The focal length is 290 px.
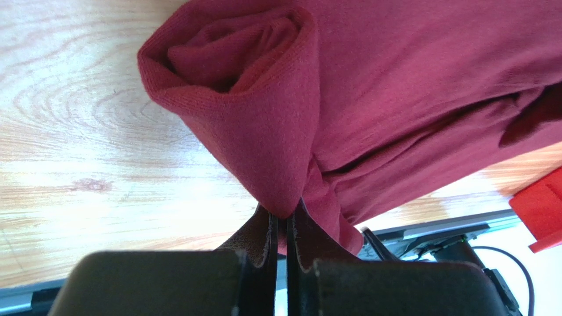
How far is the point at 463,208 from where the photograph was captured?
396mm

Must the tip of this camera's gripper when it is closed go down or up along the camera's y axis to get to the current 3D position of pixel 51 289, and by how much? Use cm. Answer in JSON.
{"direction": "down", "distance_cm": 8.1}

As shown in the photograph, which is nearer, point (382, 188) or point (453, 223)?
point (382, 188)

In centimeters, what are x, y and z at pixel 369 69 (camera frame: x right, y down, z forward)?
(3.8, -4.1, 12.9)

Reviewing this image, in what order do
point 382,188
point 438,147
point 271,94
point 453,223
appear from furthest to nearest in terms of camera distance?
1. point 453,223
2. point 382,188
3. point 438,147
4. point 271,94

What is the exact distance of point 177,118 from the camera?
121 mm

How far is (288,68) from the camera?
8.4 cm

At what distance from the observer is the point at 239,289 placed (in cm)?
3.2

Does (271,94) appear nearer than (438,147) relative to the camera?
Yes

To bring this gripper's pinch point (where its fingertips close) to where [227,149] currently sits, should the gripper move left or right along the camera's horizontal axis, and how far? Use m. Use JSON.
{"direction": "left", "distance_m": 0.018}

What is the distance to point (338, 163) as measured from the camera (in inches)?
7.01

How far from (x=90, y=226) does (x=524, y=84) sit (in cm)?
26.5

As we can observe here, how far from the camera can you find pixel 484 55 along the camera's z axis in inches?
5.64

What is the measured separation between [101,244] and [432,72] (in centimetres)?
22.1

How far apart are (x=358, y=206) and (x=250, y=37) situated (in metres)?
0.19

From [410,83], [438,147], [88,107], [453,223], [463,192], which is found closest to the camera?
[88,107]

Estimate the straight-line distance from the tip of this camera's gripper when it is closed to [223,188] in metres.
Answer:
0.04

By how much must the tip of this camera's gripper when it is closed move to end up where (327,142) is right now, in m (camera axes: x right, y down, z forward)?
(0.025, -0.029, 0.011)

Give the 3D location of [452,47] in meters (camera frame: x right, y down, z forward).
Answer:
(0.079, -0.054, 0.134)

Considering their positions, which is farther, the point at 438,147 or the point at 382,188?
the point at 382,188

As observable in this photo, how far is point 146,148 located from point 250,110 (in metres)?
0.07

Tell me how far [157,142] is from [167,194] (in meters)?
0.04

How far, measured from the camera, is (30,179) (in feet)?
0.40

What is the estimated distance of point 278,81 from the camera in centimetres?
8.3

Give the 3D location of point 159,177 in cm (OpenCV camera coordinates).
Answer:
(-6.5, 0.9, 14.8)

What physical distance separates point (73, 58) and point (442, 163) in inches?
9.39

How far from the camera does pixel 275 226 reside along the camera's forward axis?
97 millimetres
